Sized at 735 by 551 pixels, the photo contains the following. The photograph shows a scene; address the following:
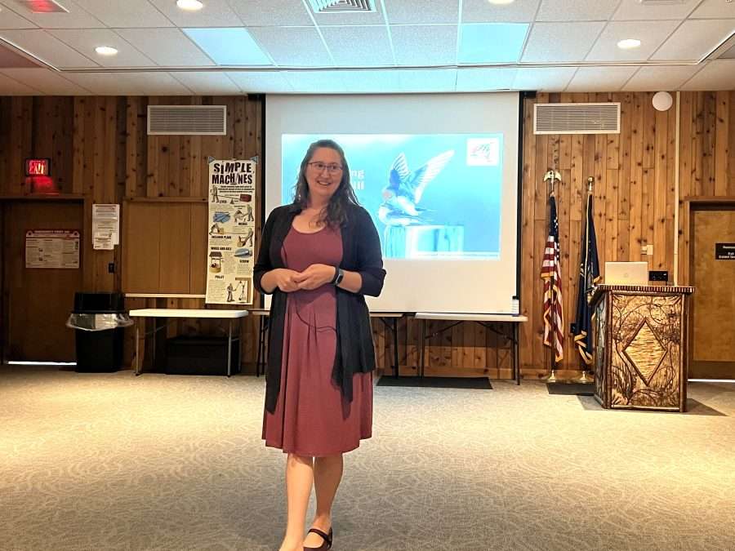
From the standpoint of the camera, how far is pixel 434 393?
5.81 meters

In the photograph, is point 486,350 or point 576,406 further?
point 486,350

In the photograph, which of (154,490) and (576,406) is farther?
(576,406)

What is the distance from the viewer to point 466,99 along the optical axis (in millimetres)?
6734

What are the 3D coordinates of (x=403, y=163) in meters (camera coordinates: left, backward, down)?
(-0.38, -6.76, -1.17)

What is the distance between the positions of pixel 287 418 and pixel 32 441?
259 centimetres

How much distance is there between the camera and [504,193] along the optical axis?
6.65 meters

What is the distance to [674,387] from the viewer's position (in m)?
4.98

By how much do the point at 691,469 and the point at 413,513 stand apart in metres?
1.71

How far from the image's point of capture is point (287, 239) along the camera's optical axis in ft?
7.29

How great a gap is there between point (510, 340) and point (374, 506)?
13.6ft

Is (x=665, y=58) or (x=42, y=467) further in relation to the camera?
(x=665, y=58)

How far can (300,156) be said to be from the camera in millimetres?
6906

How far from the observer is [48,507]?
9.21 ft

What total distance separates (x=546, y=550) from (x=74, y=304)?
582 cm

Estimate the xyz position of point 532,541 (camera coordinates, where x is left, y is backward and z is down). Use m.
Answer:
(-0.64, -2.48, 1.03)

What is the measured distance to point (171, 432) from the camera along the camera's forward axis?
4.21 metres

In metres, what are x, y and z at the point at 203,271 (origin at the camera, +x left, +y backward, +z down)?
(1.79, -7.05, -0.04)

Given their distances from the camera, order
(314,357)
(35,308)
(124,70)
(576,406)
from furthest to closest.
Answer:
1. (35,308)
2. (124,70)
3. (576,406)
4. (314,357)

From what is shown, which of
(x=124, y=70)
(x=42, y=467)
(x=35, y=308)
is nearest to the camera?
(x=42, y=467)

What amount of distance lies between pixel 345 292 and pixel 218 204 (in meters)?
5.13

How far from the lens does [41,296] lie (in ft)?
24.3

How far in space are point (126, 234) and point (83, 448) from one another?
3.79m
